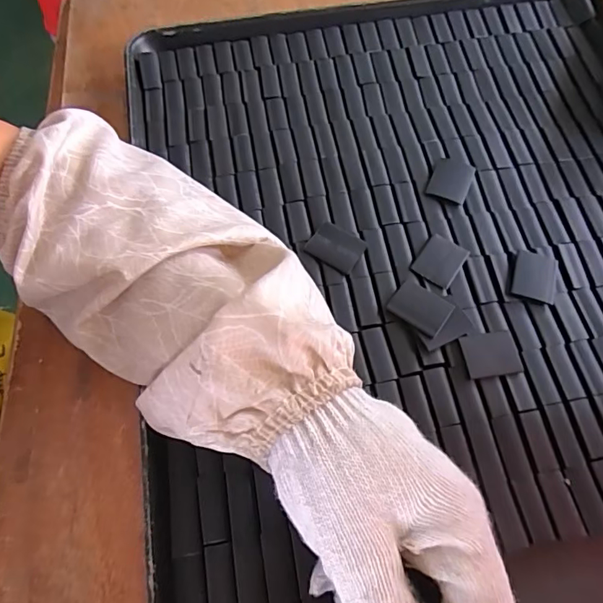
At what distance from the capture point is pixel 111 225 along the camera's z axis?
23.8 cm

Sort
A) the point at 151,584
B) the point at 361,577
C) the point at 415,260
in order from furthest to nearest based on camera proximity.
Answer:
the point at 415,260, the point at 151,584, the point at 361,577

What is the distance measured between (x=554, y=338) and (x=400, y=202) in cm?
12.8

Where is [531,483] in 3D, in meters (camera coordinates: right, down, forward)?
(0.123, 0.097, 0.252)

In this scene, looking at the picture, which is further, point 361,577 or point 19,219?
point 19,219

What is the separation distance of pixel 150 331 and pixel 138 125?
0.20m

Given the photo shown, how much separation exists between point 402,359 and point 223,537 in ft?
0.45

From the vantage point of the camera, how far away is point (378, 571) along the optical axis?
16.4cm

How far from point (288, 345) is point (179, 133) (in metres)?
0.23

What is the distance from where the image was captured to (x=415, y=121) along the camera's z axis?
1.150ft

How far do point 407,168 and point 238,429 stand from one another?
0.747 ft

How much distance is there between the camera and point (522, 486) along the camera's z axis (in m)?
0.25

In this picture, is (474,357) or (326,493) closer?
(326,493)

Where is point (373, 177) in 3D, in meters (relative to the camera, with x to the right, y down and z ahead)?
(0.050, -0.086, 0.329)

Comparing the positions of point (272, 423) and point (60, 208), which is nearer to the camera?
point (272, 423)

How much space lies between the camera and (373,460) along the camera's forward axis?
0.571 feet

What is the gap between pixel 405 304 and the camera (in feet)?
0.94

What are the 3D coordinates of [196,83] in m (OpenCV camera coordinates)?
(-0.082, -0.170, 0.369)

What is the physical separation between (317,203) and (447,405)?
0.503ft

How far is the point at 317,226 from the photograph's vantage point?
0.31 meters

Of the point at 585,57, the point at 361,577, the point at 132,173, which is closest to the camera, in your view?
the point at 361,577

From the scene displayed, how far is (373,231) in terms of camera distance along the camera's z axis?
0.31m

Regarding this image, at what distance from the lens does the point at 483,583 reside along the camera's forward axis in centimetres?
16.4
